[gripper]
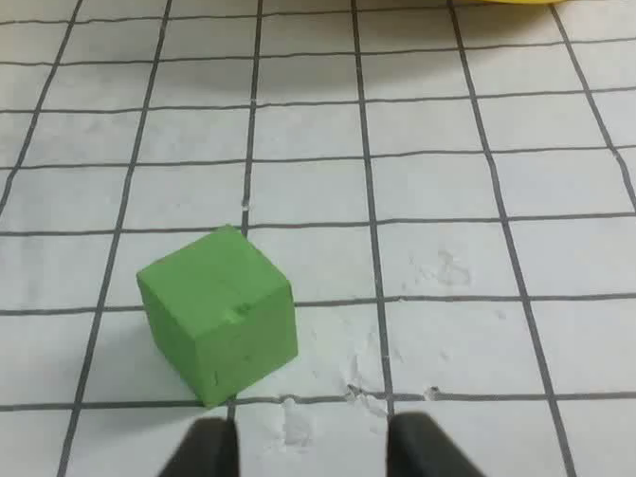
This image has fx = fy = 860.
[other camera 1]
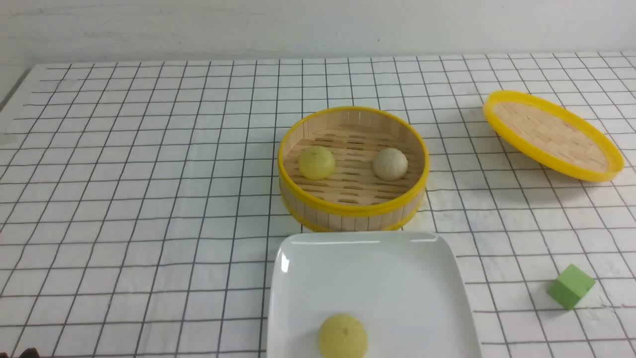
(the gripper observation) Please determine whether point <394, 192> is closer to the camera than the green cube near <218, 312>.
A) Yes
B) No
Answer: B
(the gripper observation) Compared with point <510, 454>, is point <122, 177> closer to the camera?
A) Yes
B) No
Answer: B
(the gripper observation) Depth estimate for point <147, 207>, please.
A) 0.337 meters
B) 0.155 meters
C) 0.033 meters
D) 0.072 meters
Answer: A
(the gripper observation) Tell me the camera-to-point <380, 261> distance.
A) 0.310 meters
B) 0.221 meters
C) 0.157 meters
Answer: A
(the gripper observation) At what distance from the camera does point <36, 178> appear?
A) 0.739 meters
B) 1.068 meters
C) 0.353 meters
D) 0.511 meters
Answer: C
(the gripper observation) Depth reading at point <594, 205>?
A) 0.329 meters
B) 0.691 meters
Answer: A
